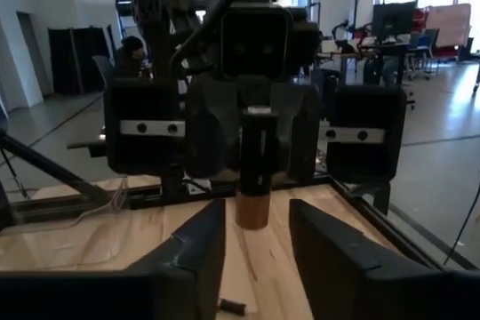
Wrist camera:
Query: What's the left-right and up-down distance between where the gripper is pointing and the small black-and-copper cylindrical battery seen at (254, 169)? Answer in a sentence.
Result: Jog 0.1 cm to the left and 1.5 cm up.
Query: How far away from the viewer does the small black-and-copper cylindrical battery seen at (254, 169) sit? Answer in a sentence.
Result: I'd estimate 10.9 cm.
